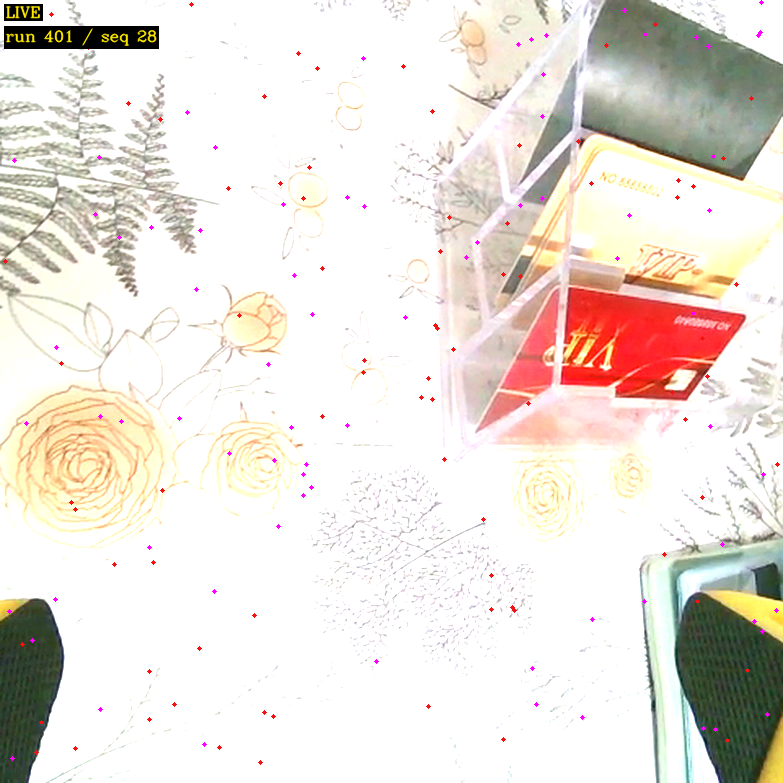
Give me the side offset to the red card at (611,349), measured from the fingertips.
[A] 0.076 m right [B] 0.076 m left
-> A
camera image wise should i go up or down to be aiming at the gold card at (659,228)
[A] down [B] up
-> B
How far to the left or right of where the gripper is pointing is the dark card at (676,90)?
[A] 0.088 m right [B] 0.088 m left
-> A
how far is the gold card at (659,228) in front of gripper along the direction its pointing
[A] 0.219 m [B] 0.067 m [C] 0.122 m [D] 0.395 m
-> C
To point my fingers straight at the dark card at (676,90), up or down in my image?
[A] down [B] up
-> B
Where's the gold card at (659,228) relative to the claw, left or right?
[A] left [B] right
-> B
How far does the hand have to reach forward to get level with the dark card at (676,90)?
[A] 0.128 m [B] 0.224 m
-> A
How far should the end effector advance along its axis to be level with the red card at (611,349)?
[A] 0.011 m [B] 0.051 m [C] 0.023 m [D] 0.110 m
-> D
